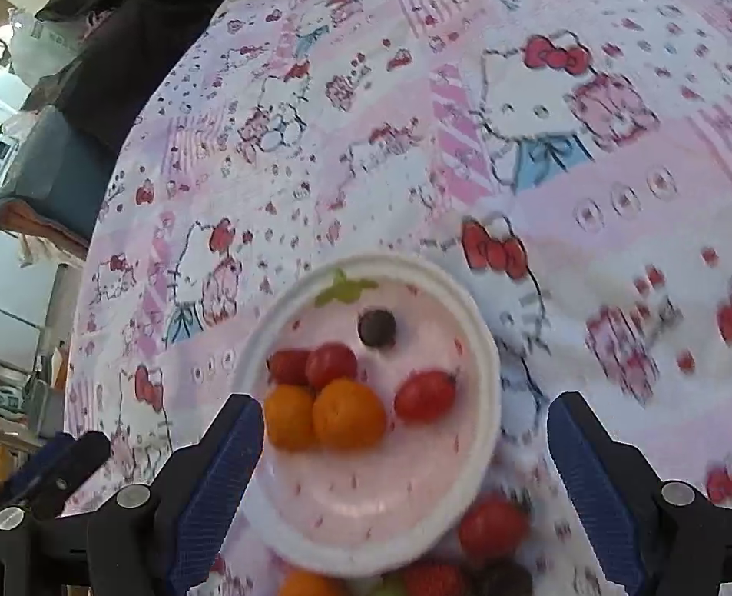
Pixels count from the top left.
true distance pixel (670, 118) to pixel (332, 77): 329 millimeters.
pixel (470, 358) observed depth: 252 millimeters.
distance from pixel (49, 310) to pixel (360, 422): 2727 millimeters.
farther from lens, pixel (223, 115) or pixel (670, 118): Pixel (223, 115).
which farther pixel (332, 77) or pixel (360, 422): Pixel (332, 77).
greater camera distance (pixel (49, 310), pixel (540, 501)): Pixel (49, 310).
